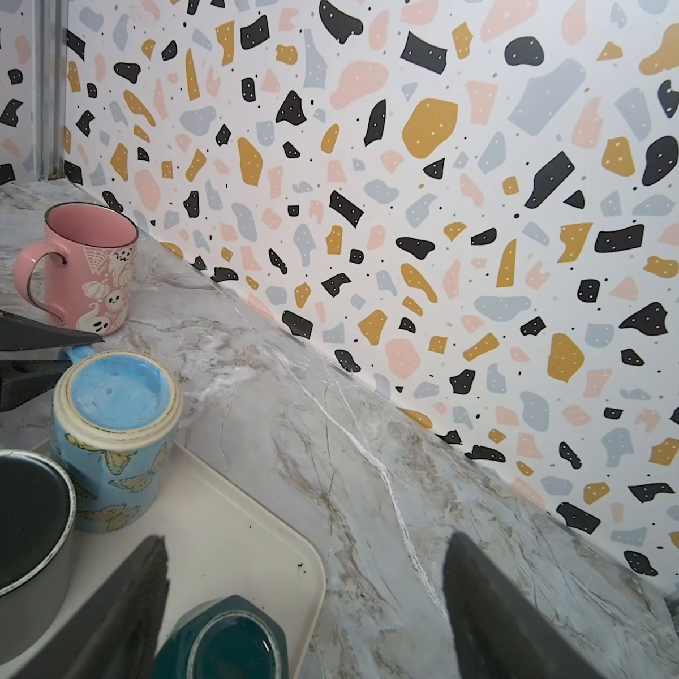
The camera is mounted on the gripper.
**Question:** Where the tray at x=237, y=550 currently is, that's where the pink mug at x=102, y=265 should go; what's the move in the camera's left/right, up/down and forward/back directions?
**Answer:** 15.1 cm to the right; 24.6 cm down; 5.8 cm back

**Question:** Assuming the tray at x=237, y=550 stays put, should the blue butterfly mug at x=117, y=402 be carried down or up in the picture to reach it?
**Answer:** Down

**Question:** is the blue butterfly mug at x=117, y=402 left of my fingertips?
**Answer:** Yes

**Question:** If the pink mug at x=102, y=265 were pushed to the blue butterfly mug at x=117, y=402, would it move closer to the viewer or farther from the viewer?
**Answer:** Closer

